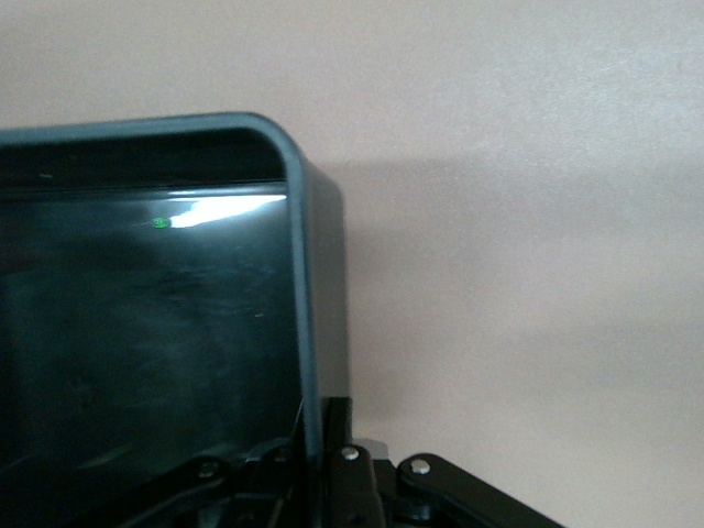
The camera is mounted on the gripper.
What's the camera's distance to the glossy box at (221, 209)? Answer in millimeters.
206 millimeters

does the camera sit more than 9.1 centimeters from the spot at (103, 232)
yes

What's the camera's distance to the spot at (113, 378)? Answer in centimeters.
22.8 centimeters

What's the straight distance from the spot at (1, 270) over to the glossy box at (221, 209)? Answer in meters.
0.124 meters

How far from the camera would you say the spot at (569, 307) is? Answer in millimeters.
210 millimeters

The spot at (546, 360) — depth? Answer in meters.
0.217 meters

